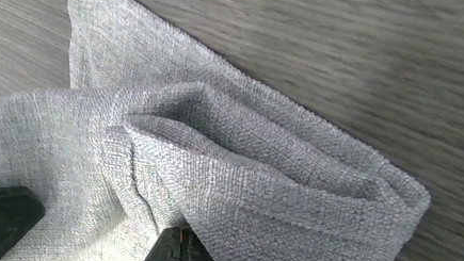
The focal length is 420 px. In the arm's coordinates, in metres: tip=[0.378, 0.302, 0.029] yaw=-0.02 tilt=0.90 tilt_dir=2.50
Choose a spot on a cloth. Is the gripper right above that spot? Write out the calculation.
Cloth: at (161, 137)
Going straight down, the gripper lands at: (208, 226)
Offset right in the image ~ 0.004 m
Offset up in the image ~ 0.040 m
Image right, in the arm's axes = (cos(yaw), sin(yaw)) = (cos(-0.02), sin(-0.02)) = (1.000, -0.020)
Image up, in the arm's axes = (-sin(yaw), cos(yaw)) = (0.020, 1.000)
Move = offset right * image right + offset up * image up = 0.004 * (1.000, -0.020) + 0.040 * (0.020, 1.000) = (0.005, 0.040) m
New position = tip + move = (0.378, 0.302) + (0.005, 0.040) = (0.383, 0.342) m
Length of the move = sqrt(0.005**2 + 0.040**2) = 0.040 m
Lined up (within 0.02 m)? 0.040 >= 0.02, so no
